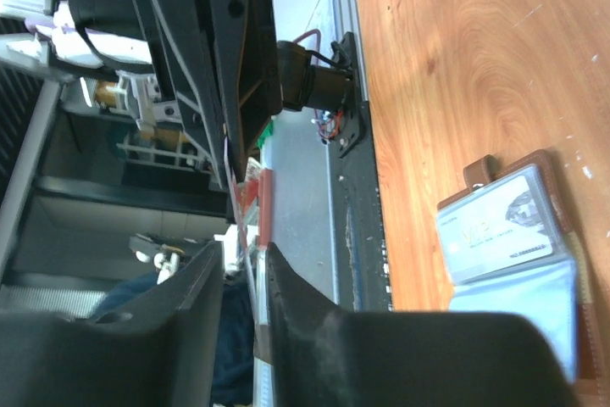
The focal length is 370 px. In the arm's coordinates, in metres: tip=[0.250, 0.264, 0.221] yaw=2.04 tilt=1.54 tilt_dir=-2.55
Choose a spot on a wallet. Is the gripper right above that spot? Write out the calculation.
Wallet: pixel (483, 173)
Where the gripper would land: (607, 298)
Error right in the picture ≈ -0.028 m
Error up in the picture ≈ 0.104 m
Picture right, in the arm's axes = (cos(yaw), sin(yaw)) = (cos(2.04), sin(2.04)) = (-0.452, 0.892)
Picture up, in the arm's axes = (-sin(yaw), cos(yaw)) = (-0.892, -0.452)
Move = error right · picture right + error up · picture up = -0.028 · (-0.452, 0.892) + 0.104 · (-0.892, -0.452) = (-0.080, -0.072) m
Goal = tip + move = (0.250, 0.264) + (-0.080, -0.072) = (0.170, 0.192) m
Distance to move = √((-0.080)² + (-0.072)²) = 0.108 m
Lined up (within 0.02 m)? 0.108 ≥ 0.02, so no
